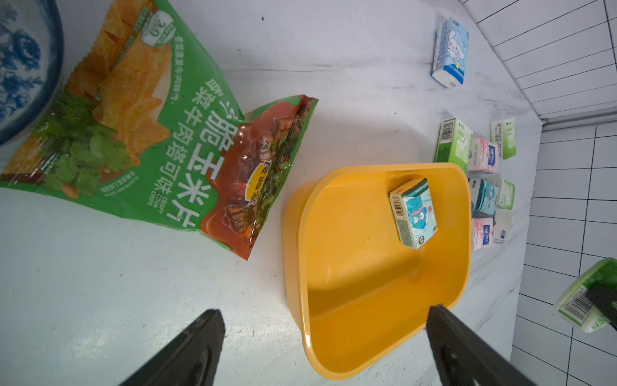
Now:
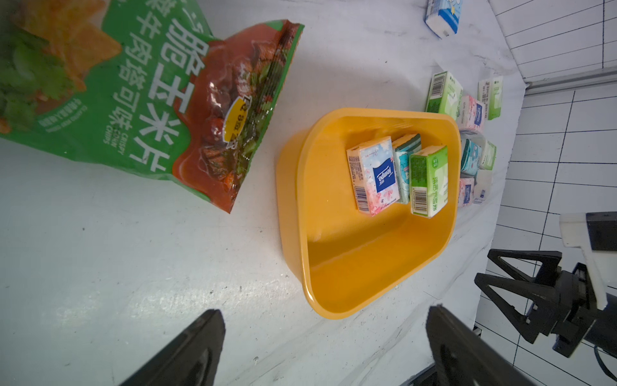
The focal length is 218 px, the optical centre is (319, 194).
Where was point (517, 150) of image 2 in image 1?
[539, 186]
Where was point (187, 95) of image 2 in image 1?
[218, 166]
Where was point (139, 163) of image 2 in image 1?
[174, 220]
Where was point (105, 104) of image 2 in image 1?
[153, 174]
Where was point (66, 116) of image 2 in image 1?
[121, 185]
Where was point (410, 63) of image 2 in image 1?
[419, 112]
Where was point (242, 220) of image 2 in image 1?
[258, 265]
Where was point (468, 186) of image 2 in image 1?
[486, 227]
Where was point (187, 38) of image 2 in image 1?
[221, 124]
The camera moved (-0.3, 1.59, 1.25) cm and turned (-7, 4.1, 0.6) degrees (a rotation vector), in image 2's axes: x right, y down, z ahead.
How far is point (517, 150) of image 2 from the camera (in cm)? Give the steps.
Match in image 1: (539, 186)
Lens distortion: small
Without the rotation = (539, 186) rotated by (7, -4.1, -0.6) degrees = (512, 158)
Disparity in y = 158 - 150 = 8 px, too small to triangulate
Estimated depth ≈ 65.8 cm
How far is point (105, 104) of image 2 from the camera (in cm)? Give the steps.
Match in image 1: (153, 174)
Lens distortion: small
Without the rotation = (153, 174) rotated by (7, -4.1, -0.6) degrees = (123, 147)
Disparity in y = 147 - 104 = 43 px
Pixels from centre = 147 - 194 = -47 px
Depth = (focal length · move down - pixels from centre · move ahead) / disparity = (218 · 1.59 - (-47) · 1.25) / 43 = (346.62 - (-58.75)) / 43 = 405.37 / 43 = 9.4 cm
